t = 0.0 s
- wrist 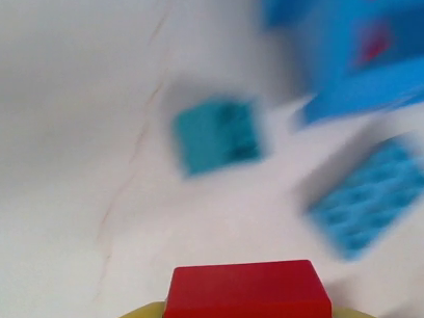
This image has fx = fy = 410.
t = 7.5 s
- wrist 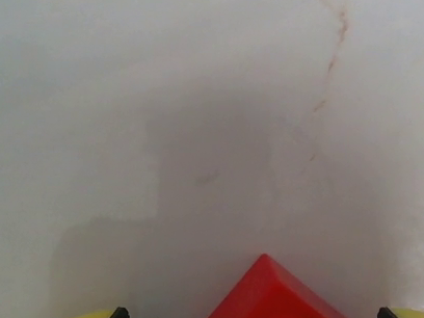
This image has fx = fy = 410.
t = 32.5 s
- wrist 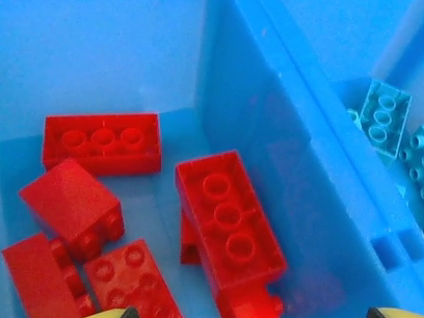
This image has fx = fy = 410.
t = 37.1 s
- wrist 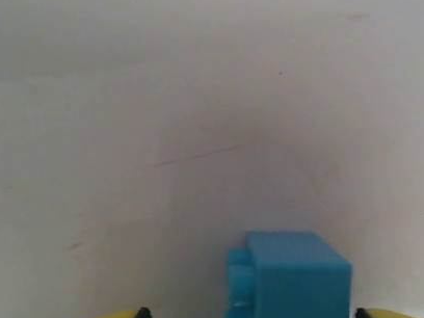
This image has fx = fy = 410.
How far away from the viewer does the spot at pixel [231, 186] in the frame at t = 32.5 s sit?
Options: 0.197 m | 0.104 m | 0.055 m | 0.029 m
0.197 m

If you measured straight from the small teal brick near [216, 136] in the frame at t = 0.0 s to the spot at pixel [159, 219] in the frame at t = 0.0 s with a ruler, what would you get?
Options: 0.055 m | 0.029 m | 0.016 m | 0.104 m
0.055 m

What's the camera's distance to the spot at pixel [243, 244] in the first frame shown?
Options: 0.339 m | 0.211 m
0.211 m

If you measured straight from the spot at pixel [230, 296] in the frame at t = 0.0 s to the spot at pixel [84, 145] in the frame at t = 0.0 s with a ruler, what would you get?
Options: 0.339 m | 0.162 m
0.162 m

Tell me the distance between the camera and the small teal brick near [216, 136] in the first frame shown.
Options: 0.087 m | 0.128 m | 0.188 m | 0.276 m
0.188 m

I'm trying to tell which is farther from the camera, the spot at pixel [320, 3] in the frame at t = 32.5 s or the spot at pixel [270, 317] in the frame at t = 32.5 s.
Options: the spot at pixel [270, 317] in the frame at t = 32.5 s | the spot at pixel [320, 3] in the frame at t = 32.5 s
the spot at pixel [320, 3] in the frame at t = 32.5 s

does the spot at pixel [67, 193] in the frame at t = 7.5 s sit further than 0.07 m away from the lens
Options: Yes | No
Yes

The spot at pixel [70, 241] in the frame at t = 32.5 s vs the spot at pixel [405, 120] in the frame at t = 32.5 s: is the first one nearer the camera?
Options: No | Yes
Yes

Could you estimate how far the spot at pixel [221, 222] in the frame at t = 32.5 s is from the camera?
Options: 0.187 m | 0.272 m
0.187 m

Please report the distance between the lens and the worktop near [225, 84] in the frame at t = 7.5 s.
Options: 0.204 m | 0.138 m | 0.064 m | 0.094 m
0.094 m

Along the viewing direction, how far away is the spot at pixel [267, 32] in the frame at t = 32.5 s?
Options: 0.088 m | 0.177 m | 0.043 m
0.177 m

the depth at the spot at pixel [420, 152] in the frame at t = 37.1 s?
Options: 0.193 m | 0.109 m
0.109 m

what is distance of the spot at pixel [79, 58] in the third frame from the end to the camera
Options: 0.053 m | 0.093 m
0.093 m

